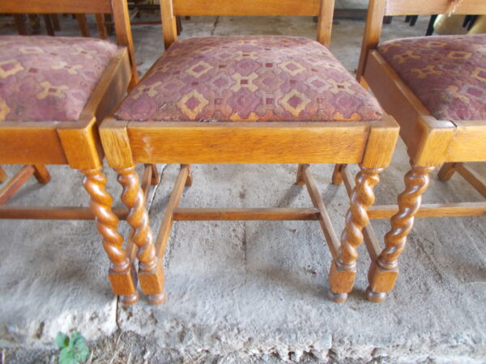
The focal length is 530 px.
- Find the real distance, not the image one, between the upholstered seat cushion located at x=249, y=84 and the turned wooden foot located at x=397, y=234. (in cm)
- Around 44 centimeters
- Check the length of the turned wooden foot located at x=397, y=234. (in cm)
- Around 30 centimeters
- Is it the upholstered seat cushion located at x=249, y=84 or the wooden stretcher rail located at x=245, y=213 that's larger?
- The upholstered seat cushion
